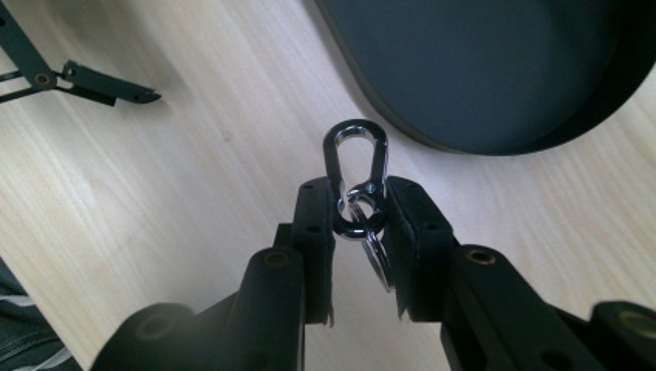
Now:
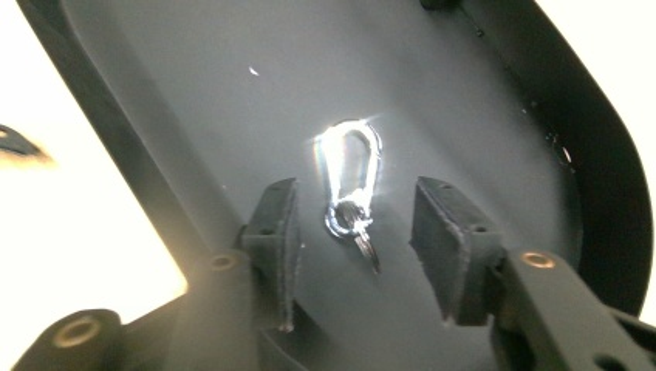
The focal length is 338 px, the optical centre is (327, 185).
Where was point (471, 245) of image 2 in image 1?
moved
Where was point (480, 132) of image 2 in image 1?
out of view
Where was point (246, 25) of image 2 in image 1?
out of view
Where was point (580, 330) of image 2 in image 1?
on the gripper
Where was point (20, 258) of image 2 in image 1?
[190, 17]
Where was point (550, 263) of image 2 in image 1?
on the gripper
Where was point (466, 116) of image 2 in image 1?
out of view
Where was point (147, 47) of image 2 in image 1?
out of view
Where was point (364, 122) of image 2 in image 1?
out of view
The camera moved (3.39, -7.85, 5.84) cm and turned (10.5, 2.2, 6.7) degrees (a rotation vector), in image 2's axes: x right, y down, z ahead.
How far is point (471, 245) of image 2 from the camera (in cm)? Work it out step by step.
Match in image 1: it moved, so can't triangulate
Depth by eye: about 7.3 cm
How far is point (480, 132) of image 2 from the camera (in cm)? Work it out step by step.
Match in image 1: out of view, so can't triangulate
Depth by eye: about 14.3 cm
